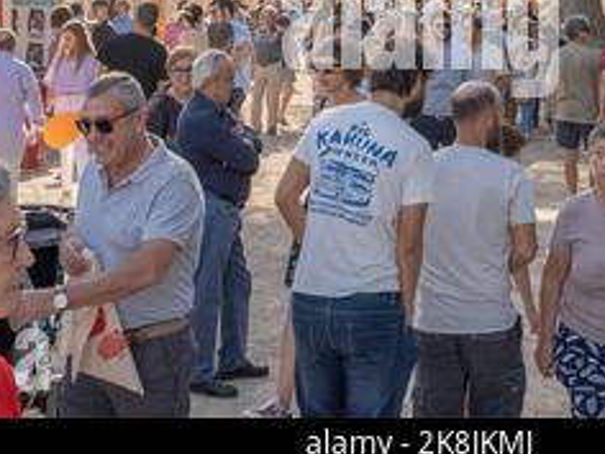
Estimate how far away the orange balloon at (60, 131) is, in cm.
817.2
